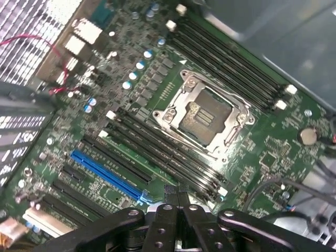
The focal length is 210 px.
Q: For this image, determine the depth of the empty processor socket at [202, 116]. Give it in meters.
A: 0.24 meters
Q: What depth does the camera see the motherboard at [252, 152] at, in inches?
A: 10 inches
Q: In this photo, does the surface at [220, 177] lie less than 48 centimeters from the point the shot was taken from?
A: yes
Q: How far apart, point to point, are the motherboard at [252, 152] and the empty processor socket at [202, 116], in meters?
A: 0.07 meters
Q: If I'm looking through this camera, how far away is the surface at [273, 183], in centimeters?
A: 23 centimeters
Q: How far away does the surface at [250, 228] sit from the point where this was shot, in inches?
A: 4 inches
